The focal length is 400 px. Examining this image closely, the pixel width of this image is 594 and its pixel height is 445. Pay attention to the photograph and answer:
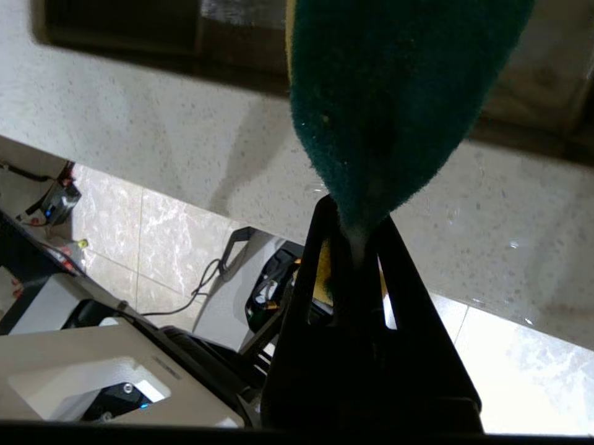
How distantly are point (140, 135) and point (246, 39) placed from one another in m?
0.233

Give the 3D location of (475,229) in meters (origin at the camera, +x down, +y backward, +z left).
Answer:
(0.004, -0.240, -0.110)

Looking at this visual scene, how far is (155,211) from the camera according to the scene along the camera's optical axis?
1488 mm

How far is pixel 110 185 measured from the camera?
1577 mm

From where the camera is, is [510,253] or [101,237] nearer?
[510,253]

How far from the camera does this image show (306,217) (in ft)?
0.944

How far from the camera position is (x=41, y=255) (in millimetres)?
477

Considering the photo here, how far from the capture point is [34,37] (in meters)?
0.379

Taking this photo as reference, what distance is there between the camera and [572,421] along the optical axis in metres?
1.012

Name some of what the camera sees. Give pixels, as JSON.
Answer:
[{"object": "sponge", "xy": [396, 93]}]

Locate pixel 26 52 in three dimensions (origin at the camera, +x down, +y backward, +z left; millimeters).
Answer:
(-161, -386, 256)

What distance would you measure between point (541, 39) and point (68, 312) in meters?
0.565

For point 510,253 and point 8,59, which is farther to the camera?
point 8,59

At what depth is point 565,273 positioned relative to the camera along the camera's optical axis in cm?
22.3

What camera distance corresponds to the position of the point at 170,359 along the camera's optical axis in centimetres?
44.3

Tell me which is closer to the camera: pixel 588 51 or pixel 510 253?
pixel 510 253

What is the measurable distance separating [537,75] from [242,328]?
95.7 centimetres

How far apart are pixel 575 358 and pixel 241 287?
2.957 ft
